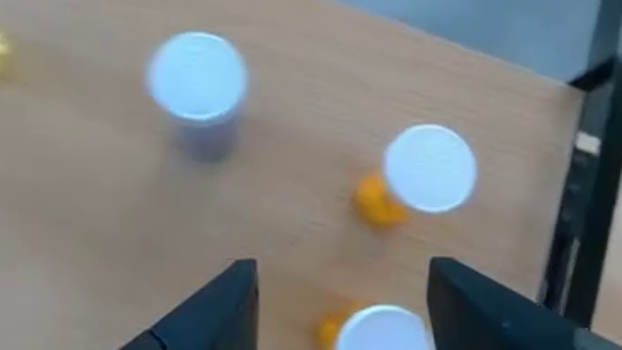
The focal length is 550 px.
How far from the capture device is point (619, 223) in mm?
392

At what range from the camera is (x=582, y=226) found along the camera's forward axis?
193 millimetres

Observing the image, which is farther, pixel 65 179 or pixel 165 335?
pixel 65 179

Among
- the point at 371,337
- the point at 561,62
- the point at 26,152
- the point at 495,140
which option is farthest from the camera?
the point at 561,62

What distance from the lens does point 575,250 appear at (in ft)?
0.640

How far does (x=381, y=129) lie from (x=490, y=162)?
4.7 cm

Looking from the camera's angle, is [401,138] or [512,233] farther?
[512,233]

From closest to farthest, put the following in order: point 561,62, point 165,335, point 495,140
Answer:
point 165,335 → point 495,140 → point 561,62

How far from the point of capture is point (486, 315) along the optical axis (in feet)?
0.263

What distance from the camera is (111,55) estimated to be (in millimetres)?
217

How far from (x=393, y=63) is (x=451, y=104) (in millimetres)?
29

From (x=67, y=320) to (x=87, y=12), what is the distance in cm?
12.0

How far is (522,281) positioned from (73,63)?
0.198m

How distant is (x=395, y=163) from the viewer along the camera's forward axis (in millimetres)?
159

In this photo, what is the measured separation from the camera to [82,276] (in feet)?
0.655

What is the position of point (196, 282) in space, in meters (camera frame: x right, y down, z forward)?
(-0.043, 0.041, 0.204)

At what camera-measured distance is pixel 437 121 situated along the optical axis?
0.229 meters

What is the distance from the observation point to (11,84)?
0.688 feet

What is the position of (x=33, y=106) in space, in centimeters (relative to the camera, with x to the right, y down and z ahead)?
(-10.7, -2.7, 20.9)

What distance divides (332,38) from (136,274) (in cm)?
12.3

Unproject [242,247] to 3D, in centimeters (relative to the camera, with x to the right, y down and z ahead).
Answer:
(-2.6, 2.8, 20.9)

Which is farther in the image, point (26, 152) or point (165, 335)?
point (26, 152)

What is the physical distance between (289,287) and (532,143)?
0.387 feet
